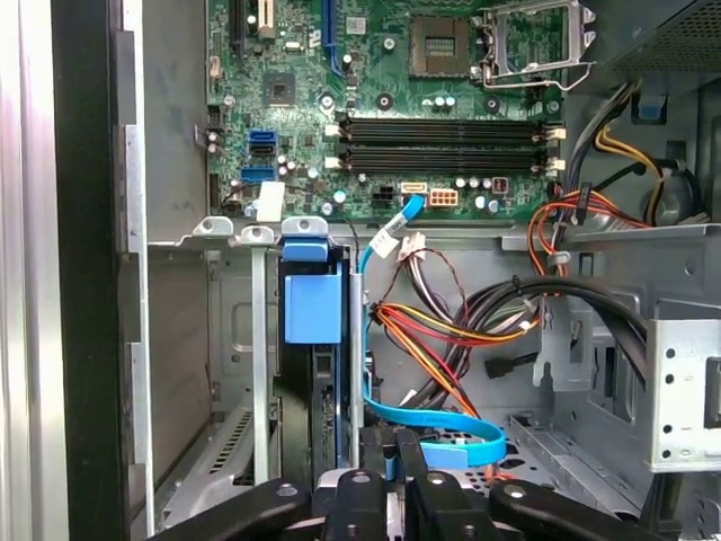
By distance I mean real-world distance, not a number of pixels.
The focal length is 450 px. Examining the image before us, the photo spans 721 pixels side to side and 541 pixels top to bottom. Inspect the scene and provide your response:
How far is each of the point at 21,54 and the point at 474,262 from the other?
36.0cm

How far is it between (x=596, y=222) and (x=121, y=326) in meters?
0.276

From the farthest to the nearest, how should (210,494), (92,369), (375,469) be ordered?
(210,494) > (92,369) > (375,469)

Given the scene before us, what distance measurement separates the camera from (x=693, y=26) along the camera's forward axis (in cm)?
23.1

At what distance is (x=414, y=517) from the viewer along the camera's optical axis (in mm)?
105

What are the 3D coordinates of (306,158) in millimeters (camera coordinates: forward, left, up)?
(312, 38, 83)

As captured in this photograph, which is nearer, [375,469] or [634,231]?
[375,469]

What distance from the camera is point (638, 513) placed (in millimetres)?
221

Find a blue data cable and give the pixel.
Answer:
(451, 423)

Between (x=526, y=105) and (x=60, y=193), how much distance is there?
11.54 inches

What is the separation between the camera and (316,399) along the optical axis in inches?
7.00

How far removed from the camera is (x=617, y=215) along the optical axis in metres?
0.278

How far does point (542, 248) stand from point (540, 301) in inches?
2.38

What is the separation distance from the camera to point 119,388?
0.510 feet

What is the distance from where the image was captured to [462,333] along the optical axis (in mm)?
258

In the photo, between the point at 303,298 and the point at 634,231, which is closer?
the point at 303,298

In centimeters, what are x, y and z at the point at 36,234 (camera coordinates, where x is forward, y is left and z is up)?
(32.3, 23.8, 3.0)

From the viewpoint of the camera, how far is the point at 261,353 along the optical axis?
6.91 inches
